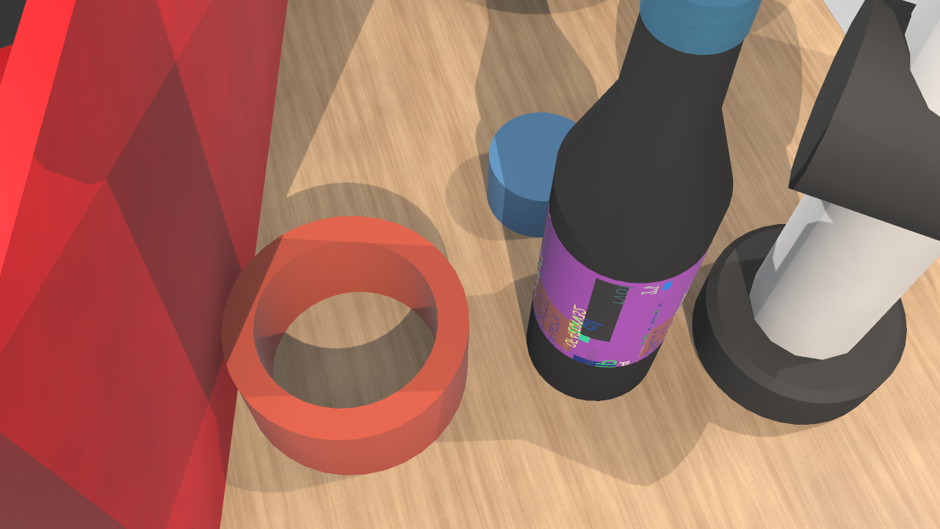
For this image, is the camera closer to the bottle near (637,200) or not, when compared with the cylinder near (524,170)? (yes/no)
yes

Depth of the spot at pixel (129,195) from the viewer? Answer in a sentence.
The estimated depth of the spot at pixel (129,195) from the camera is 28.0 cm.

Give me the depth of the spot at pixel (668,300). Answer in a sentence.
The camera is separated from the spot at pixel (668,300) by 34.1 cm.

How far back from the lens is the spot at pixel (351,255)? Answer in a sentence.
The camera sees the spot at pixel (351,255) at a depth of 41.5 cm.

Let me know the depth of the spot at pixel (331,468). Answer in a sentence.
The spot at pixel (331,468) lies at roughly 39.7 cm from the camera.

